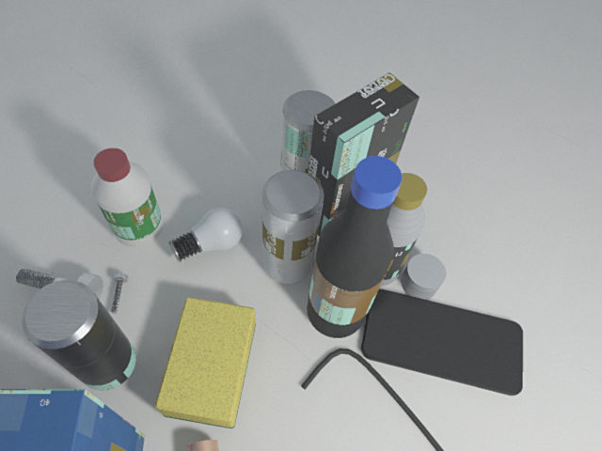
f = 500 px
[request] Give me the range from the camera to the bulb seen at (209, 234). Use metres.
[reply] Close to 0.510 metres.
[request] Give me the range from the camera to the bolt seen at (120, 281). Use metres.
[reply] Close to 0.509 metres.
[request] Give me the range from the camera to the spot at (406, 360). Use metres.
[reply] Close to 0.485 metres.
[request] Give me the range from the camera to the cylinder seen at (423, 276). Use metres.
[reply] Close to 0.507 metres.
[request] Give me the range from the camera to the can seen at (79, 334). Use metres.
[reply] Close to 0.355 metres.
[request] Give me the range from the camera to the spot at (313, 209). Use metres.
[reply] Close to 0.420 metres.
